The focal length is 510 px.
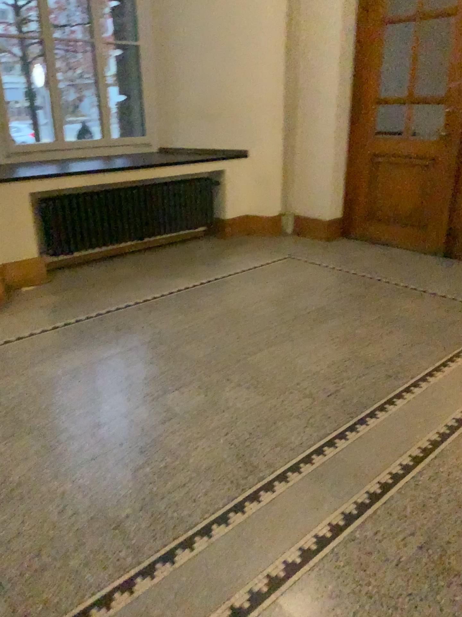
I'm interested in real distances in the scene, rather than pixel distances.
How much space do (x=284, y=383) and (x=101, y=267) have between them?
2.58m

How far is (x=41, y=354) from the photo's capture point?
124 inches

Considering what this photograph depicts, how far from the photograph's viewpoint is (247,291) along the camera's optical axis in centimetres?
414

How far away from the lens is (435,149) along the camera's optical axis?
4703 mm

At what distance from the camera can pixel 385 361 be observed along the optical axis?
3.01 meters

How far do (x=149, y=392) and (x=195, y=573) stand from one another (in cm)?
118

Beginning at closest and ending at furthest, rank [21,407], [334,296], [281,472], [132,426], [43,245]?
1. [281,472]
2. [132,426]
3. [21,407]
4. [334,296]
5. [43,245]

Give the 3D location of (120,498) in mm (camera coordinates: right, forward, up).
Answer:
(-427, 1979, -766)

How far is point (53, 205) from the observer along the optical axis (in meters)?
4.40

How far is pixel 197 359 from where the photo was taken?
10.1 ft

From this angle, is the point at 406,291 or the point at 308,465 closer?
the point at 308,465

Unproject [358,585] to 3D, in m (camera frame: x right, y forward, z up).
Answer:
(0.41, 1.62, -0.90)

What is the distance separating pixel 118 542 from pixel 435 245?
4154mm

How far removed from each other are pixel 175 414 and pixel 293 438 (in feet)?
1.96

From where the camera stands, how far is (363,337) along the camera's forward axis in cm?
331

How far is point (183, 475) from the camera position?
211 cm

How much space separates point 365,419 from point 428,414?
0.31 meters

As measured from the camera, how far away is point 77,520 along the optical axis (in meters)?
1.88

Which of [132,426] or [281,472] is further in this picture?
[132,426]

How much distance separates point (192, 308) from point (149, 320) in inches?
14.3

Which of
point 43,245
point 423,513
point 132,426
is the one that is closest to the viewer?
point 423,513

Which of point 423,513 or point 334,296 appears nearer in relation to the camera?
point 423,513

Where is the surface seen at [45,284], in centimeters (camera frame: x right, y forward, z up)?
(-158, 435, 15)
